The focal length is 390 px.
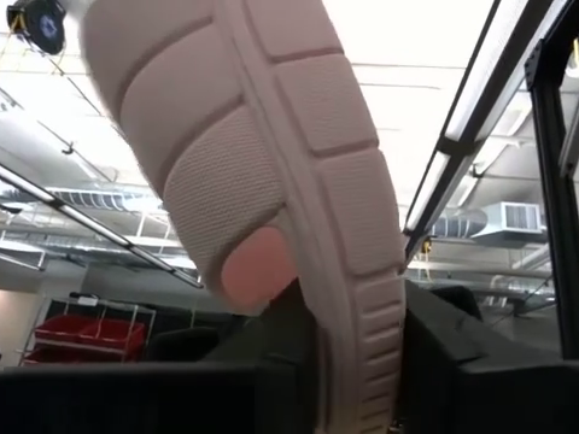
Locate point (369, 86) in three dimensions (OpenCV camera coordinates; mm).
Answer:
(556, -903, 2668)

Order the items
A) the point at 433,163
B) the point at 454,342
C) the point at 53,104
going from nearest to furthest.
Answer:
1. the point at 454,342
2. the point at 433,163
3. the point at 53,104

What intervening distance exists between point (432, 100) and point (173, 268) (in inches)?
142.51

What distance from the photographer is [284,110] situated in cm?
7.3

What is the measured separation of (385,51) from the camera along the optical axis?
7.704 feet

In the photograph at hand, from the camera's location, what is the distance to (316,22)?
7.6cm

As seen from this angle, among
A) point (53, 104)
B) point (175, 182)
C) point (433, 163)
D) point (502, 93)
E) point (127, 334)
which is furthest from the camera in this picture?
point (127, 334)

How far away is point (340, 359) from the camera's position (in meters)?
0.076

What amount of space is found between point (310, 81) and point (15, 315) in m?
5.575

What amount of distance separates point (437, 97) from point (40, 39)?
244.3cm

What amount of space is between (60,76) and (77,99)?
0.212 m

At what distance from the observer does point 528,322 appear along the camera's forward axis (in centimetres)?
435.4

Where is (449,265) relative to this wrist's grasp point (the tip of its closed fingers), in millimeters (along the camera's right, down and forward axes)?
(1936, 576, 4530)

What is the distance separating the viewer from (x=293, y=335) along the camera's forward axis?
2.64 inches

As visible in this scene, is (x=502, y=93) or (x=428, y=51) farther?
(x=428, y=51)

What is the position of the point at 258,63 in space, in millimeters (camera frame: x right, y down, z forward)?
(-6, -29, 75)

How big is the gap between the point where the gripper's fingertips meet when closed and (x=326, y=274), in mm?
39

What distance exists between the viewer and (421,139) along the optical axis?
121.76 inches

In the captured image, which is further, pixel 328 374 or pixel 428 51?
pixel 428 51

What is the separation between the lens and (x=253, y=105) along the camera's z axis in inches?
2.97

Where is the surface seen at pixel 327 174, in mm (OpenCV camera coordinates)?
(7, -8, 72)

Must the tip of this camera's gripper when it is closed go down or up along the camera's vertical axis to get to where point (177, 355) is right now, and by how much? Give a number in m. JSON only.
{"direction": "down", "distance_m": 0.058}

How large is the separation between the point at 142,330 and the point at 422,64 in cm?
381.3

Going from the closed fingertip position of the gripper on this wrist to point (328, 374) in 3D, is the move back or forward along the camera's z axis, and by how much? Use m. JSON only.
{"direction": "back", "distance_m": 0.032}

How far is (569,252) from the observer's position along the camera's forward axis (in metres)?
0.538

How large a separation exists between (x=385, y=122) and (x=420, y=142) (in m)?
0.386

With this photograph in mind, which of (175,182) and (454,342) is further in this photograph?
(175,182)
